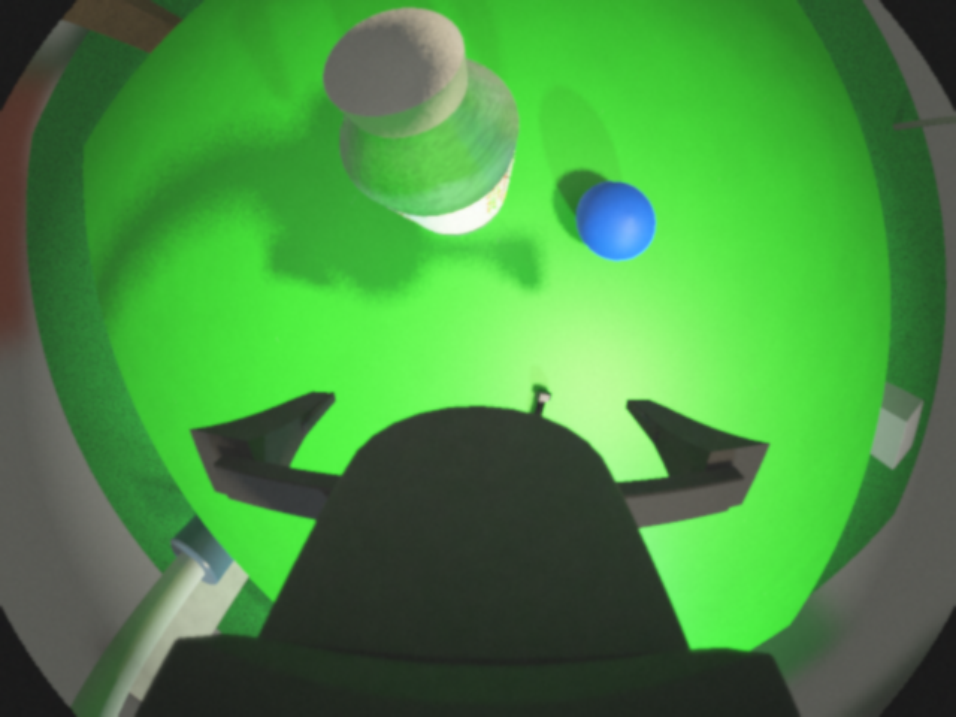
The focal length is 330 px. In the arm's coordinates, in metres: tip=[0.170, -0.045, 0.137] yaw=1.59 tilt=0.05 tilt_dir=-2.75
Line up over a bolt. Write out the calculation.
Bolt: pixel (542, 399)
Spot straight below the gripper: (484, 344)
Offset right in the image: about 0.036 m
Offset up in the image: about -0.031 m
Image right, in the arm's axes = (cos(yaw), sin(yaw)) = (cos(1.59), sin(1.59)) = (-0.019, 1.000)
Image up, in the arm's axes = (-sin(yaw), cos(yaw)) = (-1.000, -0.019)
Move = offset right * image right + offset up * image up = 0.036 * (-0.019, 1.000) + (-0.031) * (-1.000, -0.019) = (0.030, 0.037) m
Target = tip + move = (0.170, -0.045) + (0.030, 0.037) = (0.200, -0.008) m
Length of the move = sqrt(0.030^2 + 0.037^2) = 0.048 m
Already lined up (within 0.02 m)? 0.048 >= 0.02, so no
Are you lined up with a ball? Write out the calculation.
Ball: pixel (616, 220)
Spot straight below the gripper: (484, 344)
Offset right in the image: about 0.060 m
Offset up in the image: about 0.072 m
Image right, in the arm's axes = (cos(yaw), sin(yaw)) = (cos(1.59), sin(1.59)) = (-0.019, 1.000)
Image up, in the arm's axes = (-sin(yaw), cos(yaw)) = (-1.000, -0.019)
Move = offset right * image right + offset up * image up = 0.060 * (-0.019, 1.000) + 0.072 * (-1.000, -0.019) = (-0.073, 0.059) m
Target = tip + move = (0.170, -0.045) + (-0.073, 0.059) = (0.097, 0.014) m
Length of the move = sqrt((-0.073)^2 + 0.059^2) = 0.094 m
Lined up (within 0.02 m)? 0.094 >= 0.02, so no
